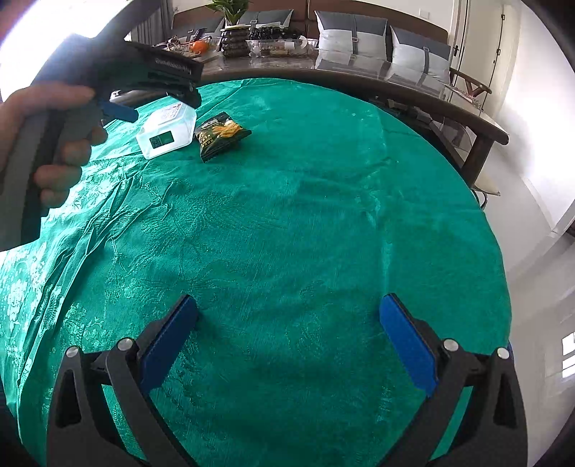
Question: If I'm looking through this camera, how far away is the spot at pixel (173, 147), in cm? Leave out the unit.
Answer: 20.0

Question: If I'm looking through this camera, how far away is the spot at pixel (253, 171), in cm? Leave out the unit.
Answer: 18.1

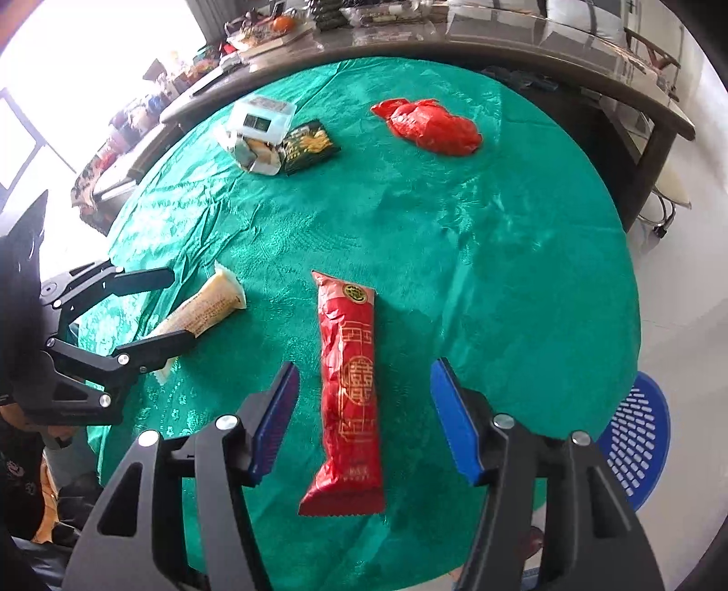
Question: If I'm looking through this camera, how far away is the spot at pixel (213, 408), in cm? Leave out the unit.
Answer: 15.8

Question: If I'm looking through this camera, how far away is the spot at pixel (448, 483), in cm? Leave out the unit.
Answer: 11.7

